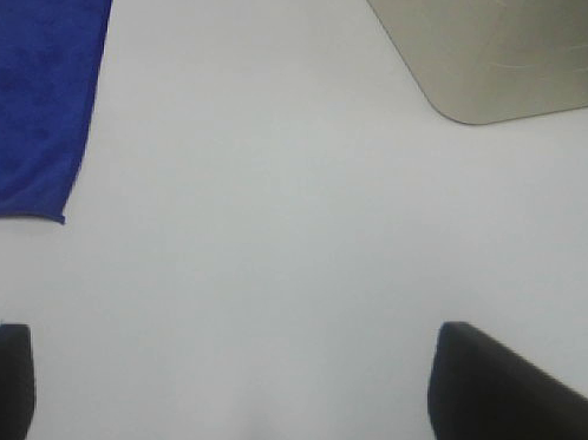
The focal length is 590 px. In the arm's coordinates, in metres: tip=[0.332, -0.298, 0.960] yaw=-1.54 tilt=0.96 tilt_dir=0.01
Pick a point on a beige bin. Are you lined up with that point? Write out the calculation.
Beige bin: pixel (481, 33)
Going straight down, the gripper lands: below the picture
Error right in the picture ~ 0.165 m
Error up in the picture ~ 0.261 m
Picture right, in the arm's axes = (cos(yaw), sin(yaw)) = (cos(-1.54), sin(-1.54)) = (0.031, -1.000)
Picture up, in the arm's axes = (-sin(yaw), cos(yaw)) = (1.000, 0.031)
Move = error right * picture right + error up * picture up = 0.165 * (0.031, -1.000) + 0.261 * (1.000, 0.031) = (0.266, -0.157) m
Goal = tip + move = (0.332, -0.298) + (0.266, -0.157) = (0.598, -0.455) m
Distance to move = sqrt(0.266**2 + (-0.157)**2) = 0.309 m
Lined up (within 0.02 m)? 0.309 >= 0.02, so no
